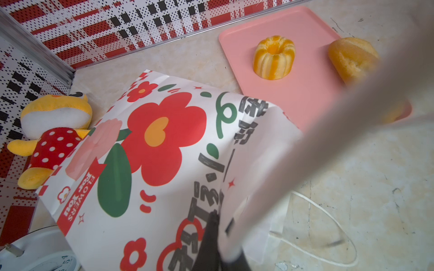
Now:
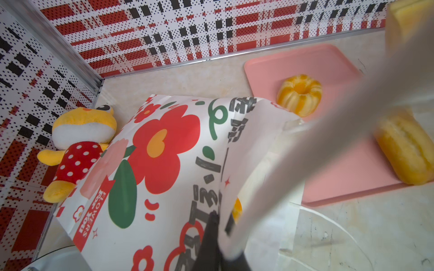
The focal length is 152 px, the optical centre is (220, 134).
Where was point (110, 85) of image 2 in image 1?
[82, 74]
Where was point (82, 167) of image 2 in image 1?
[57, 152]
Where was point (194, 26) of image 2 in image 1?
[162, 2]
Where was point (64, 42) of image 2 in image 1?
[24, 31]
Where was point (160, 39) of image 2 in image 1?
[129, 20]
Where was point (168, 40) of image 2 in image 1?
[137, 20]
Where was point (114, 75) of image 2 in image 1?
[86, 65]
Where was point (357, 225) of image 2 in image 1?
[334, 168]
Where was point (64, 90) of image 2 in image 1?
[32, 83]
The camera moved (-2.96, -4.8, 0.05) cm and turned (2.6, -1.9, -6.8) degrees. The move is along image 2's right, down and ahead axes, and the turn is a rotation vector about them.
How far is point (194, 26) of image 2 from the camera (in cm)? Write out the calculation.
Match in image 1: (162, 2)
Lens distortion: small, but non-square pixels can throw off triangulation
Estimated depth: about 44.9 cm
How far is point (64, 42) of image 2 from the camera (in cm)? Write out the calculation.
Match in image 1: (24, 31)
Lens distortion: small, but non-square pixels can throw off triangulation
Estimated depth: about 41.4 cm
